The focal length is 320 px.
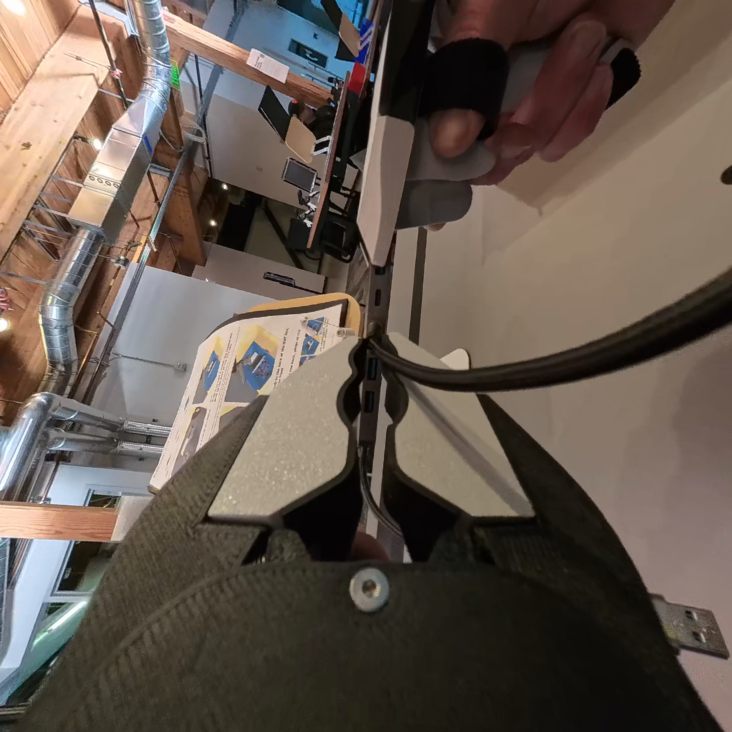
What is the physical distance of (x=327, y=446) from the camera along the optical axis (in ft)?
0.256

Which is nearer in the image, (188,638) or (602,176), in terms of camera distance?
(188,638)

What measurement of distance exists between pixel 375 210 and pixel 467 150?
50 millimetres

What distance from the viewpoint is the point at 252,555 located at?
5.9 centimetres

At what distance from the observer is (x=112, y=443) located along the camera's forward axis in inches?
146.72

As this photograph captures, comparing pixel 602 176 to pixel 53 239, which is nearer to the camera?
pixel 602 176

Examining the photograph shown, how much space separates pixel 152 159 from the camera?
500.8 cm

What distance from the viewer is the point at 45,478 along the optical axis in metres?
3.175

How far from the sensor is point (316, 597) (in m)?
0.048

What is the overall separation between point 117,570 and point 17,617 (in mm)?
4657

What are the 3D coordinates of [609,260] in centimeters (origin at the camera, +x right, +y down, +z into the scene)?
(21.0, -9.1, 27.1)

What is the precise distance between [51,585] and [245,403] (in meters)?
4.177

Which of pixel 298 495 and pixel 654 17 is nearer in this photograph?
pixel 298 495

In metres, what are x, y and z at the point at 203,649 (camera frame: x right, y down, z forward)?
(-0.022, 0.038, 0.044)

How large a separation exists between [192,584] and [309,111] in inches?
162.69

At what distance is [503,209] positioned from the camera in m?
0.436

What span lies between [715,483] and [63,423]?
413.9 centimetres

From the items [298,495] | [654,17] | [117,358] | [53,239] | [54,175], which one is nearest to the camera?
[298,495]

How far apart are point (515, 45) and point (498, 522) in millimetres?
192

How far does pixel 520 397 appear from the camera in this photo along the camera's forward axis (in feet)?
1.098

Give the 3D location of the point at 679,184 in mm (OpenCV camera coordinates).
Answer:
(231, -133, 230)

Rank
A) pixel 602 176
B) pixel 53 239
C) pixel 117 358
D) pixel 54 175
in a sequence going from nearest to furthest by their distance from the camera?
pixel 602 176 → pixel 54 175 → pixel 53 239 → pixel 117 358

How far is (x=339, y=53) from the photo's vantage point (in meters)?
3.648
